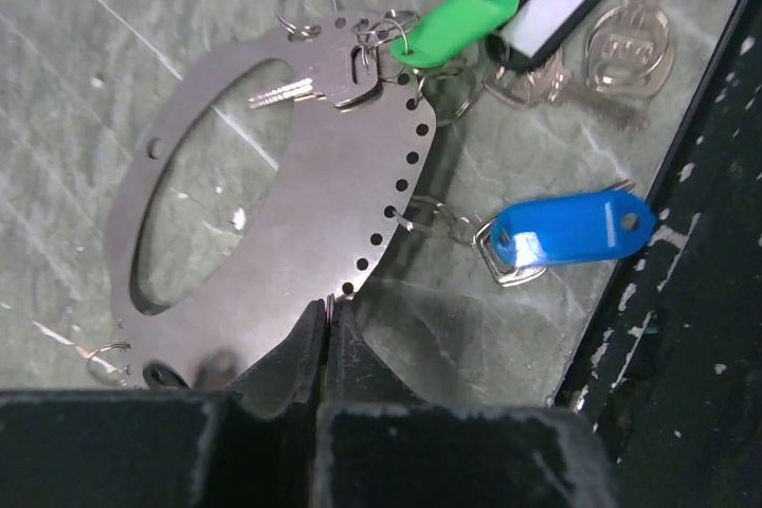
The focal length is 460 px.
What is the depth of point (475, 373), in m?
0.161
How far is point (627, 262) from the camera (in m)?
0.147
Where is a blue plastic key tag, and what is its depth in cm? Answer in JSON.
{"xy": [582, 228], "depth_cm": 14.4}
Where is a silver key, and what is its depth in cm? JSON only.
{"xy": [339, 84], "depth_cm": 15.9}
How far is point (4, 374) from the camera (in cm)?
21.9
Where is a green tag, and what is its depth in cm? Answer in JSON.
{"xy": [464, 20], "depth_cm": 14.1}
